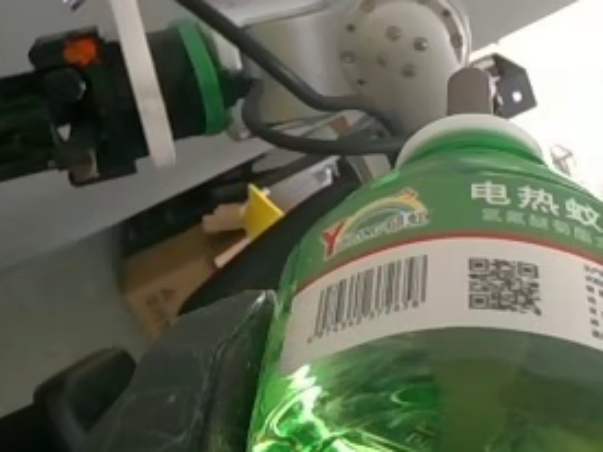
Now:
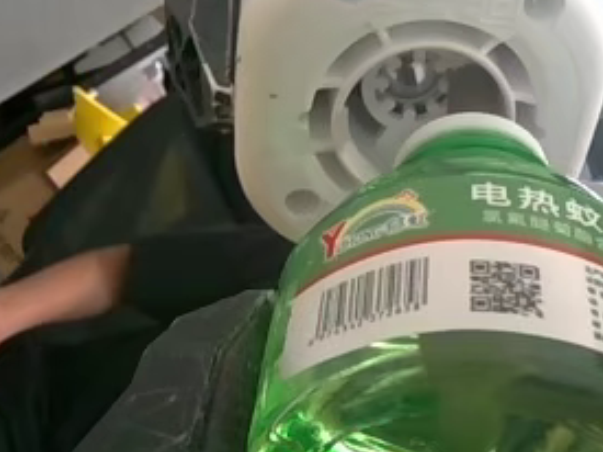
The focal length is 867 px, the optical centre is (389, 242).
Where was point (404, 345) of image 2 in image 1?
moved
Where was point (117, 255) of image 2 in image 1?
hidden
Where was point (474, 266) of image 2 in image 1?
moved
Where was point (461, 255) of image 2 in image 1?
moved
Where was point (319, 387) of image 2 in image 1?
moved
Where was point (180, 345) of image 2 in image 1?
on the gripper
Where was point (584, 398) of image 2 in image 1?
on the gripper
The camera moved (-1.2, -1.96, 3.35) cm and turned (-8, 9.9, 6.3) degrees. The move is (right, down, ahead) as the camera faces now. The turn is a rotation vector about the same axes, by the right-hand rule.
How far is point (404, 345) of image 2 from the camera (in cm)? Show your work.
Same point in image 1: it moved, so can't triangulate
Estimated depth ≈ 7.2 cm
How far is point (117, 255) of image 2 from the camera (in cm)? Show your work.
Same point in image 1: hidden, so can't triangulate
Estimated depth ≈ 90.8 cm
